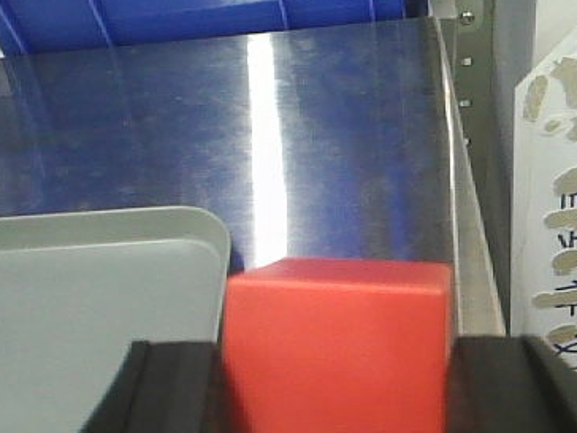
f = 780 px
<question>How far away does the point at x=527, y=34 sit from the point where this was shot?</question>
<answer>The point at x=527, y=34 sits about 81.8 centimeters away.</answer>
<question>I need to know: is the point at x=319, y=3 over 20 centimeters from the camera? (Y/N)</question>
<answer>Y</answer>
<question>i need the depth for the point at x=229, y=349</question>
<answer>I'd say 11.4 centimeters.</answer>
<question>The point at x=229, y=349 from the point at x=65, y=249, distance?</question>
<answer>Just about 33.8 centimeters.</answer>
